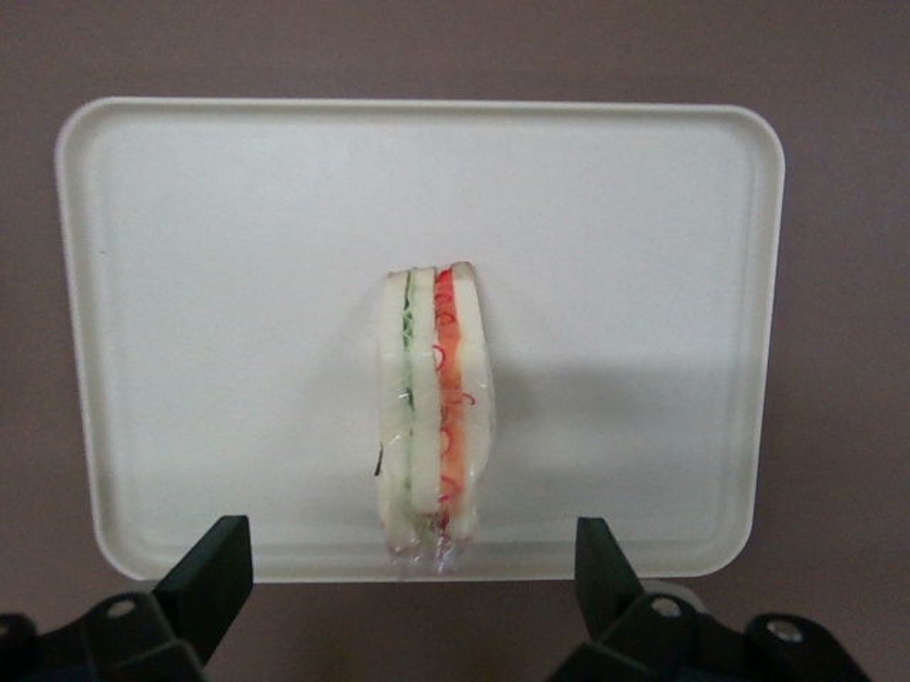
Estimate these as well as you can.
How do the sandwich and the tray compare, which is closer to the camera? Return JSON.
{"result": "sandwich"}

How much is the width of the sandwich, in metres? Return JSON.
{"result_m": 0.051}

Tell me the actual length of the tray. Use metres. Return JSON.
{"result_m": 0.382}

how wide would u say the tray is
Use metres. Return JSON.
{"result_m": 0.268}

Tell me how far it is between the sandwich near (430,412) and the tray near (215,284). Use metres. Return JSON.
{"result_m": 0.146}

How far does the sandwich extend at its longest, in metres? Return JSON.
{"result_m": 0.139}

